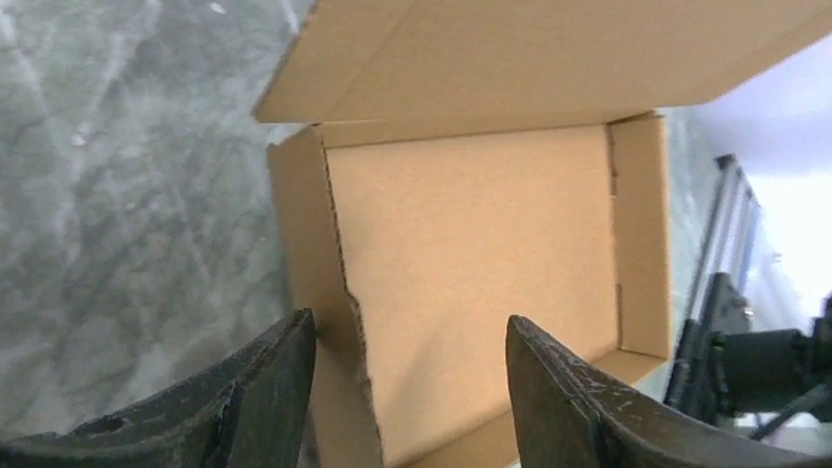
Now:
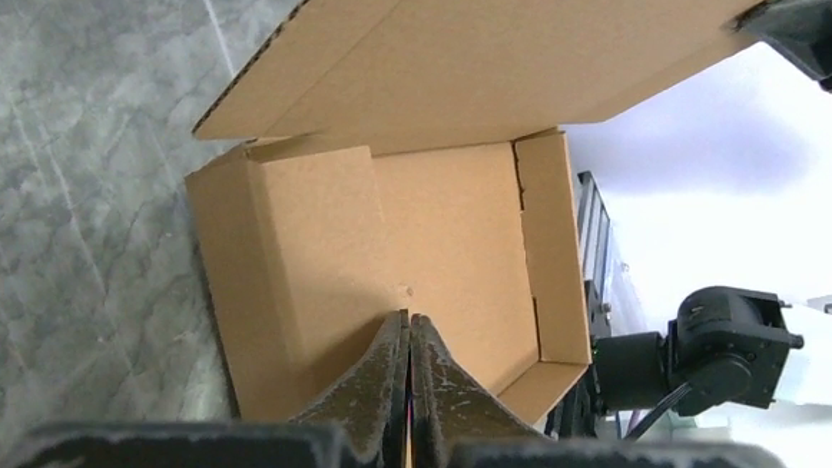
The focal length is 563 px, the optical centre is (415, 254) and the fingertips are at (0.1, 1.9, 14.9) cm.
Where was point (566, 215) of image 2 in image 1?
[658, 201]
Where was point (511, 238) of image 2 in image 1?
[597, 223]
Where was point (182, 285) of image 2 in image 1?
[273, 280]
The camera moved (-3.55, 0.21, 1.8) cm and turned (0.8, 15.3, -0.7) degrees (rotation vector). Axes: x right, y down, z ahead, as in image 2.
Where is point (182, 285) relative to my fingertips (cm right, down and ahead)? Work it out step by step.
Same point in image 1: (273, 280)
Lens distortion: small
Corrected for the turn = (273, 280) rotated by (-0.8, -15.3, 0.7) degrees = (96, 288)
Parallax in x = 96 − 182 = -86 px
Pixels from centre = 96 − 415 = -319 px
Depth = (focal length × move right − pixels from centre × move ahead) ÷ parallax = (563 × (-3.55) − (-319) × 1.8) ÷ (-86) = (-1998.65 − (-574.2)) ÷ (-86) = -1424.45 ÷ (-86) = 16.6 cm
Right of the camera = (x − centre x) × depth ÷ focal length = (182 − 415) × 16.6 ÷ 563 = -6.9 cm
Down from the camera = (y − centre y) × depth ÷ focal length = (285 − 254) × 16.6 ÷ 563 = 0.9 cm
Offset = (right, down, depth) − fingertips = (-6.9, 0.9, 16.6) − (0.1, 1.9, 14.9) = (-7.0, -1.0, 1.7) cm
Between the fingers? no
